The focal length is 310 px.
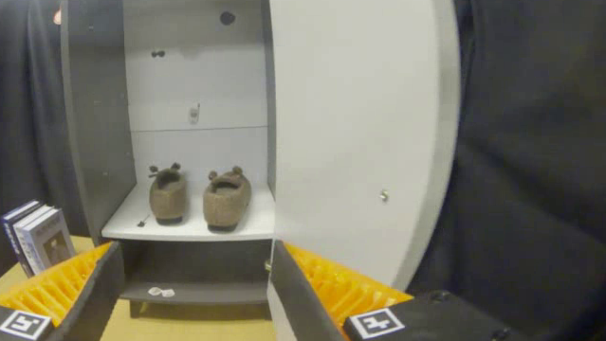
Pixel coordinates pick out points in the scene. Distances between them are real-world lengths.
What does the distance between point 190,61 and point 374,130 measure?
0.626 metres

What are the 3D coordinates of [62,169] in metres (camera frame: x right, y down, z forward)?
(-0.884, 0.025, 0.910)

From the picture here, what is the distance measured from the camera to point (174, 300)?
56.4 centimetres

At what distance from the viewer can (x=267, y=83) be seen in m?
0.702

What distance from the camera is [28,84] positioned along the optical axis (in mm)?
758

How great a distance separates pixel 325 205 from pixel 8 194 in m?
1.127

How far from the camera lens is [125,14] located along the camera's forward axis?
0.576 m

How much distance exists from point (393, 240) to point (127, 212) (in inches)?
22.54

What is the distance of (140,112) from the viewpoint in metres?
0.674

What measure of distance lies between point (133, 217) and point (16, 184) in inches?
28.09

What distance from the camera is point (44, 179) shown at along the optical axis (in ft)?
2.913

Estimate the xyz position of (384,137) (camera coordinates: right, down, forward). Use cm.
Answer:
(4.9, -2.0, 18.0)

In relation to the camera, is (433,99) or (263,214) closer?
(433,99)

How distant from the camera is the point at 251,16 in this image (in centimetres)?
66.3

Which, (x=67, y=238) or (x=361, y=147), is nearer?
(x=361, y=147)

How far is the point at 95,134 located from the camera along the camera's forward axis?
0.467 m

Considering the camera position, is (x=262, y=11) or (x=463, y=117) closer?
(x=262, y=11)

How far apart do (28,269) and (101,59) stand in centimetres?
71.0

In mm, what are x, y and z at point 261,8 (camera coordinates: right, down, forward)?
(-79, -449, 661)

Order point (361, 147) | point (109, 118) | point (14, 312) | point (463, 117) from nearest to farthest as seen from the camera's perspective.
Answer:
point (14, 312) < point (361, 147) < point (109, 118) < point (463, 117)

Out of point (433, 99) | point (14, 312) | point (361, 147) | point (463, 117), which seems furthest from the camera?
point (463, 117)

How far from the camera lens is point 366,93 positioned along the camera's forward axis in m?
0.195

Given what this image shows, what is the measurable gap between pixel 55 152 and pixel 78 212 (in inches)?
11.75
